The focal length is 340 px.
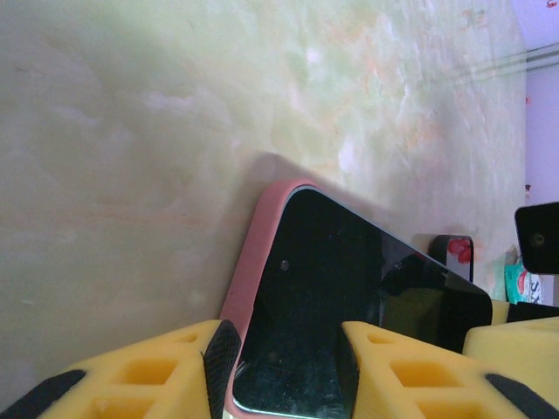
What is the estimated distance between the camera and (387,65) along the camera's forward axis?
19.0 centimetres

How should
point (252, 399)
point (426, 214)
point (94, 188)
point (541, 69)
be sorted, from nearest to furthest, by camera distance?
point (94, 188) → point (252, 399) → point (426, 214) → point (541, 69)

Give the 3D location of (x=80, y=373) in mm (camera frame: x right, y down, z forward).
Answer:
(-36, 30, 62)

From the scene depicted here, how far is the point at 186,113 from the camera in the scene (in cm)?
9.5

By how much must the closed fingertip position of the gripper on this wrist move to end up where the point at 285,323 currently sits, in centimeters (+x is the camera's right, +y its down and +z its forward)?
(0.1, 0.7, 1.5)

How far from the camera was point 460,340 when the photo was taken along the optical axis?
188 millimetres

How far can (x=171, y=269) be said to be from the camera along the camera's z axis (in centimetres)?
9.2

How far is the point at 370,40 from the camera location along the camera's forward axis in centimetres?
17.6

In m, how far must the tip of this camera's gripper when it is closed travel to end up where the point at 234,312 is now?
0.02

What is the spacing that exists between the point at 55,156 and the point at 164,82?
0.03 meters

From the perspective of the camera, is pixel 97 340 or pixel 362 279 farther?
pixel 362 279

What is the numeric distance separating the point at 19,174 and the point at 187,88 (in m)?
0.05

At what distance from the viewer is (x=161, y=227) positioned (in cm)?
8.9

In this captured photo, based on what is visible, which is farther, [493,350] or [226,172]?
[493,350]

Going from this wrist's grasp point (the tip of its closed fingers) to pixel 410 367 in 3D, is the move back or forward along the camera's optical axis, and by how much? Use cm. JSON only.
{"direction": "back", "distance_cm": 2.6}

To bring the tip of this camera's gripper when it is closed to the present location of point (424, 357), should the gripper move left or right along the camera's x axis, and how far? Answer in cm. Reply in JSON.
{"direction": "right", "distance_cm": 2.9}

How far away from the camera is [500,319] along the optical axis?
19.3 cm

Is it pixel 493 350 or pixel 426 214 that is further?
pixel 426 214

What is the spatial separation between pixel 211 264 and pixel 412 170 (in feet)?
0.53

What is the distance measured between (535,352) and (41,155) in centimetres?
17.2

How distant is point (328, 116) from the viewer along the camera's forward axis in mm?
148

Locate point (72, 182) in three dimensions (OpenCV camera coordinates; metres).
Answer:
(-0.045, -0.006, 0.074)

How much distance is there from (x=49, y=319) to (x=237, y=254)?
52 mm

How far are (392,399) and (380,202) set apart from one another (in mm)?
139

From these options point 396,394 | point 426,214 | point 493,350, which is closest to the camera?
point 396,394

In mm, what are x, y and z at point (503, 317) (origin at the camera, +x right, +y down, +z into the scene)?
(127, 61, 193)

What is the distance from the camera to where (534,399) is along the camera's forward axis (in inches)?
2.12
